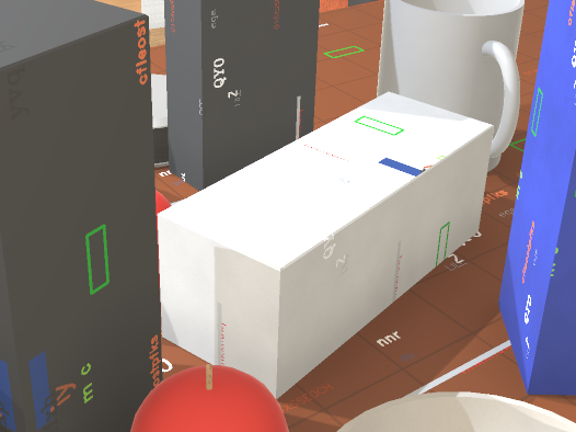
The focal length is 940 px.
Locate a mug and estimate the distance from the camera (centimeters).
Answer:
(454,48), 57.8 centimeters

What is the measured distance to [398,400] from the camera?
0.381 meters

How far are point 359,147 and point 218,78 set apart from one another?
0.367ft

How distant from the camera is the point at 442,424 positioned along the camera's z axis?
38.5 cm

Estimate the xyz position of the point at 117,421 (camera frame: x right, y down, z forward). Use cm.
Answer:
(-7.0, 8.4, 39.4)

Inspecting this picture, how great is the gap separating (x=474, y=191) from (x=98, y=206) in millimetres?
266

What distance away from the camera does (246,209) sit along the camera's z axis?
439 millimetres

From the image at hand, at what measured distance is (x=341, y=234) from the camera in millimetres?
428

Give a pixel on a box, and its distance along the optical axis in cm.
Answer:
(240, 21), 55.6 cm

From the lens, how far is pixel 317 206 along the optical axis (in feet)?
1.455

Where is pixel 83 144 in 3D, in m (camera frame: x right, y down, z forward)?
(-0.069, -0.024, 0.323)

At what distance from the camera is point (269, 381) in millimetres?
430

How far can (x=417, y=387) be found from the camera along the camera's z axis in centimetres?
44.3

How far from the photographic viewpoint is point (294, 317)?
16.53 inches
